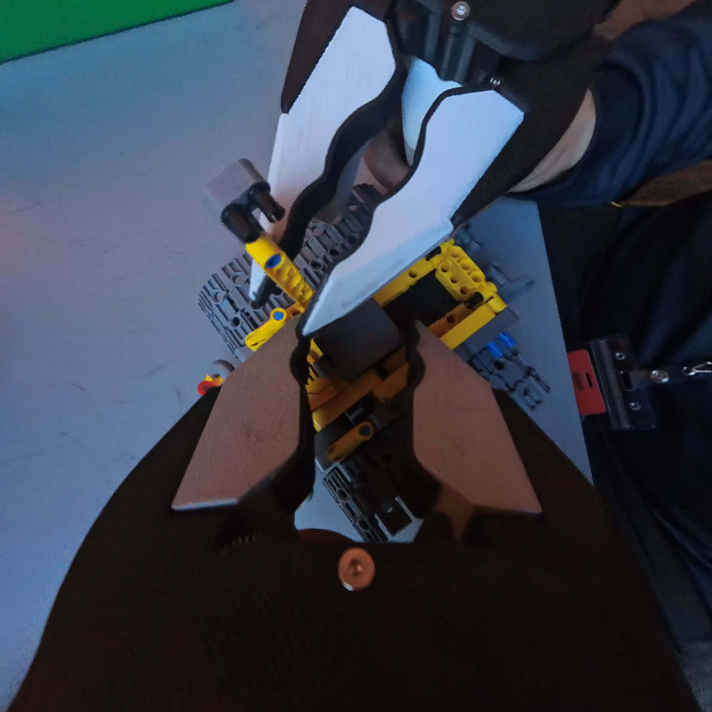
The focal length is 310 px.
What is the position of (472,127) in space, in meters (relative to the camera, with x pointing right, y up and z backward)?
(0.038, 0.075, -0.100)

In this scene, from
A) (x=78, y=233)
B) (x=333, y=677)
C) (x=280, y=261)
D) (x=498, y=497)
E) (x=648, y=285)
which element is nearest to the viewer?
(x=333, y=677)

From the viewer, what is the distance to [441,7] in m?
0.096

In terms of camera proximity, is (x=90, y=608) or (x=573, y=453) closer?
(x=90, y=608)

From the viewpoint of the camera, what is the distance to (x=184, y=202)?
0.219 m

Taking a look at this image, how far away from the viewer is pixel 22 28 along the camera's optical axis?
22.1 cm

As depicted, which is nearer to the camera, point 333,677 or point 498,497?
point 333,677

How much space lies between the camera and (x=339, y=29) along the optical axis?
0.336ft

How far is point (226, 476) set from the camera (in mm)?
68

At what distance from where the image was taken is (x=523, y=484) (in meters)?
0.066

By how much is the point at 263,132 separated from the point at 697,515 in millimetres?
438

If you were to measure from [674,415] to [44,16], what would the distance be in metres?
0.540

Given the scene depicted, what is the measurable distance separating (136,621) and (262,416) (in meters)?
0.044

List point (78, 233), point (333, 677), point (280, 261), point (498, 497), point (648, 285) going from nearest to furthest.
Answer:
1. point (333, 677)
2. point (498, 497)
3. point (280, 261)
4. point (78, 233)
5. point (648, 285)

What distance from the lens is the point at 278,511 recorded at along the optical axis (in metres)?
0.063

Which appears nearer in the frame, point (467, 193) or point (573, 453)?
point (467, 193)

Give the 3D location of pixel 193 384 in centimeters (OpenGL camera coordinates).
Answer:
(-10.0, -1.7, -19.4)

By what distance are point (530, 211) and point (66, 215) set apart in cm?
32.8

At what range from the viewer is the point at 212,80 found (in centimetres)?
24.2

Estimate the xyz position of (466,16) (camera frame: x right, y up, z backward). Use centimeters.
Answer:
(3.4, 10.6, -9.5)

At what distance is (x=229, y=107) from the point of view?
0.238 m

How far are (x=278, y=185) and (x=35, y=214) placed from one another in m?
0.220

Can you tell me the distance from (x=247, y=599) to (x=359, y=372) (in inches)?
3.61
